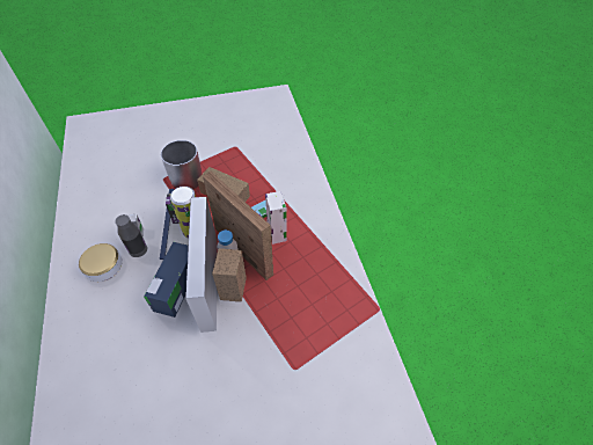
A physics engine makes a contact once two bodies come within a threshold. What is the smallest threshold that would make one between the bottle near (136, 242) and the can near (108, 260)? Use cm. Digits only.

1.8

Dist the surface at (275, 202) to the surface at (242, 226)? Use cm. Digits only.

9.8

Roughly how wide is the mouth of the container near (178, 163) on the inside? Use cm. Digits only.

8.6

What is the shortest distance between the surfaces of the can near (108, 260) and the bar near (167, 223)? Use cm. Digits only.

8.4

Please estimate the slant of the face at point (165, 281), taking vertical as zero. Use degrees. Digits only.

90

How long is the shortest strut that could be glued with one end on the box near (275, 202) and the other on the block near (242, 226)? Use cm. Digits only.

5.2

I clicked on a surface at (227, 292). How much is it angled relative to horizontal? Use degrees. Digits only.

90

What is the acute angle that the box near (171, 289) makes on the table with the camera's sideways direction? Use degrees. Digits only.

75

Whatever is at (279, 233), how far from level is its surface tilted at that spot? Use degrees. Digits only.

90

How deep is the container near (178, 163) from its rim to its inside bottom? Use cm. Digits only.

9.5

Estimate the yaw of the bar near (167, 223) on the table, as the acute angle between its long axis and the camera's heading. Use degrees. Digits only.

5

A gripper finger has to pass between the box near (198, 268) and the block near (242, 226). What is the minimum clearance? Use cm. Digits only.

1.3

